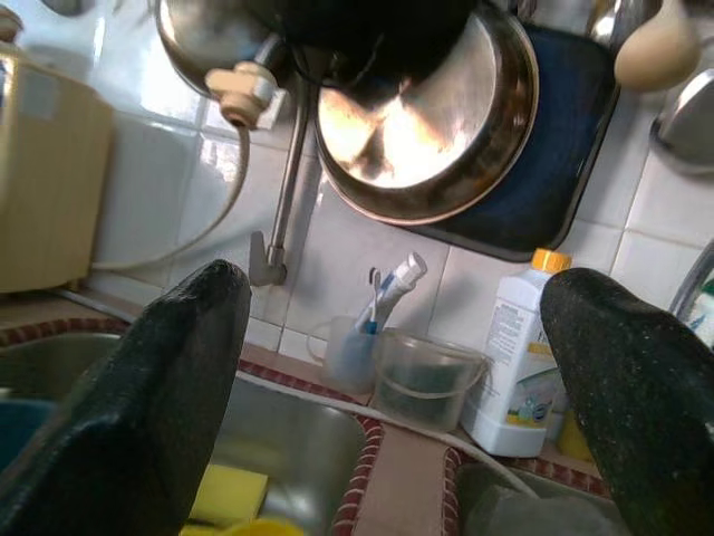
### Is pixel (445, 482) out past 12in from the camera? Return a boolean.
True

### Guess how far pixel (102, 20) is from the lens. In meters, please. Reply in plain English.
From the viewpoint of this photo, pixel (102, 20) is 0.664m away.

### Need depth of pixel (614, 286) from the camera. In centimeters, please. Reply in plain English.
From the viewpoint of this photo, pixel (614, 286) is 8.6cm away.

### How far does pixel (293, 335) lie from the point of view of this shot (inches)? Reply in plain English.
Pixel (293, 335) appears at a camera distance of 24.5in.

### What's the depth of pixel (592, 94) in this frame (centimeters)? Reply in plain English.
The estimated depth of pixel (592, 94) from the camera is 48.2cm.

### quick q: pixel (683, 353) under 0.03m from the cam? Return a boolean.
False

